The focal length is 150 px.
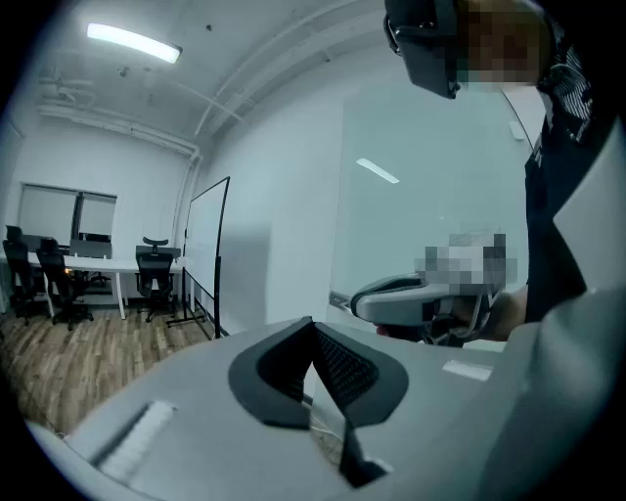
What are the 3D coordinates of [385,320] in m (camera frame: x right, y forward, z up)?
(0.066, 0.117, -0.064)

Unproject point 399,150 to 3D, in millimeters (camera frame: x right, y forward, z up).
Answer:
(463, 633, 526)

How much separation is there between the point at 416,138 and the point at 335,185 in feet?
1.92

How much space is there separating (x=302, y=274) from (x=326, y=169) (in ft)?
2.66

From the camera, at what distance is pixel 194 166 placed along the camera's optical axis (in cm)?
199.6

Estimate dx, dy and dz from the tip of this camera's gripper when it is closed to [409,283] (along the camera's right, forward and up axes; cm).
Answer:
(11.4, 5.5, 1.0)

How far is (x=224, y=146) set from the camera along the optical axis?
2.24 meters

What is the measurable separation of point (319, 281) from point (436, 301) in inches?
34.78

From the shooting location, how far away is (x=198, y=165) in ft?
6.47

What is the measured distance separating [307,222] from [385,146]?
715 mm

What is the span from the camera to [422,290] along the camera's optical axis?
0.12 metres

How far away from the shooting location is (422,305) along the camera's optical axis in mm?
111

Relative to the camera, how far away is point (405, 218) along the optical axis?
53.5 cm

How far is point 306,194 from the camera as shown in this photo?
1.13 m

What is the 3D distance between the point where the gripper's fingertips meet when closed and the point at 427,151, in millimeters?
818

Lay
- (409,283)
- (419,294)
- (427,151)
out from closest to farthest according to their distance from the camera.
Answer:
(419,294), (409,283), (427,151)

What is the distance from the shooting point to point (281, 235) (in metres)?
1.22

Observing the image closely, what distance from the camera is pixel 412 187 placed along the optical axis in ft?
1.75

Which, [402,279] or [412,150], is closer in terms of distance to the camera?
[402,279]

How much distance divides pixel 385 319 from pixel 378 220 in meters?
0.60

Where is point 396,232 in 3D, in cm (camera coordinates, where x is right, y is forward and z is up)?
(34.6, 55.8, 6.9)

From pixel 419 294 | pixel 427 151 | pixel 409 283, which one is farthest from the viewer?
pixel 427 151

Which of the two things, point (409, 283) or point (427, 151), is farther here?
point (427, 151)

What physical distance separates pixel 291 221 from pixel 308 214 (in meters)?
0.16
